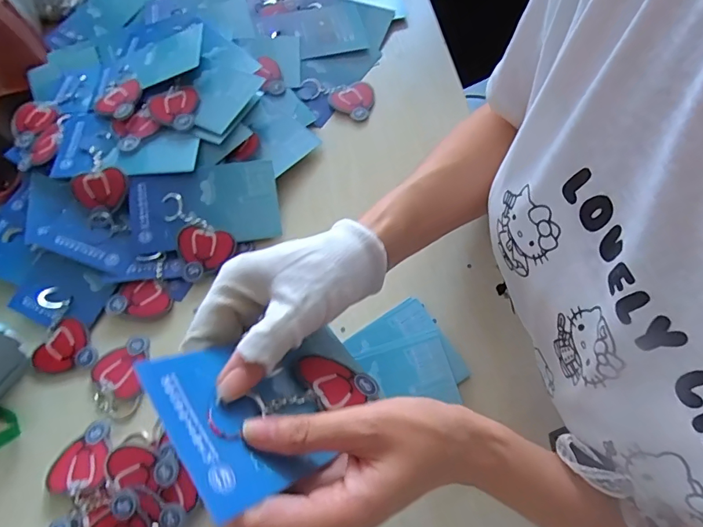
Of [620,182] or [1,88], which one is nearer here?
[620,182]

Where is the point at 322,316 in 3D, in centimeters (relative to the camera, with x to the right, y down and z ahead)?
(-1.5, 2.9, 24.4)

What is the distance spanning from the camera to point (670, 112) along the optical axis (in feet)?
0.562

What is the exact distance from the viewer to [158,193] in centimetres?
44.0

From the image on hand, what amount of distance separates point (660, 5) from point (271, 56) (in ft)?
1.487

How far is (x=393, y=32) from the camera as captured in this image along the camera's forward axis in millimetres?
567

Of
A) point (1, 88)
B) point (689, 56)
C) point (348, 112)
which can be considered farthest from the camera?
point (1, 88)

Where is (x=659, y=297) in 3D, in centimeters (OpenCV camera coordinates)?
(13.9, 1.6, 19.0)

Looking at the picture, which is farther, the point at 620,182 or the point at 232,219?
the point at 232,219

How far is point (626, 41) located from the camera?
0.605ft

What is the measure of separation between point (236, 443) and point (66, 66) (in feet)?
1.896

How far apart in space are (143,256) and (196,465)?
28.5 cm

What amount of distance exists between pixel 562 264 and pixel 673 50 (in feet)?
0.382

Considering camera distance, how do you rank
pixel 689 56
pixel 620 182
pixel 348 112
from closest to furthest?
pixel 689 56 < pixel 620 182 < pixel 348 112

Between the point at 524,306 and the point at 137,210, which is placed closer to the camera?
the point at 524,306

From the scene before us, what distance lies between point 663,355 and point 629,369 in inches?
0.78

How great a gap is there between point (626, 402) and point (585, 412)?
0.030 m

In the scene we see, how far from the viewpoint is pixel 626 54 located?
0.186 meters

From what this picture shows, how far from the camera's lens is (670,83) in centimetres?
17.1

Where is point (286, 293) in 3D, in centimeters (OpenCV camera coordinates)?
(-3.4, 1.6, 24.1)

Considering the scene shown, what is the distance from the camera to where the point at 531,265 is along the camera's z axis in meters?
0.268

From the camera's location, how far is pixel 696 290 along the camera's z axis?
17.6 centimetres

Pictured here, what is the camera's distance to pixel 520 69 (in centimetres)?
31.7
